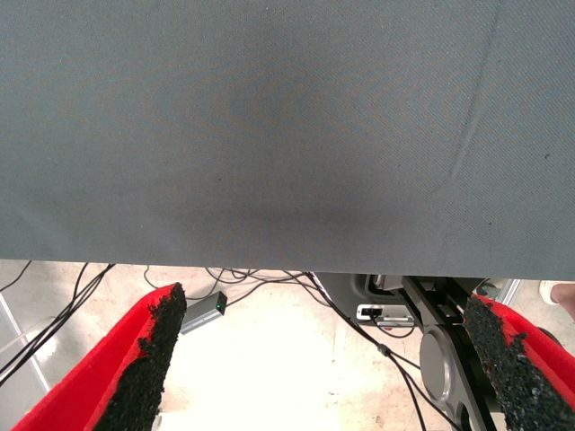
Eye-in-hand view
* **pixel (150, 354) camera distance:** 7.4 centimetres
* **depth order pixel (273, 161) vs pixel (237, 21) - farther:** Pixel (273, 161)
* **distance camera to pixel (457, 400):** 47.2 centimetres
* **sensor-to-pixel (382, 310) distance:** 98.2 centimetres
* **depth to pixel (490, 83):** 16.8 centimetres
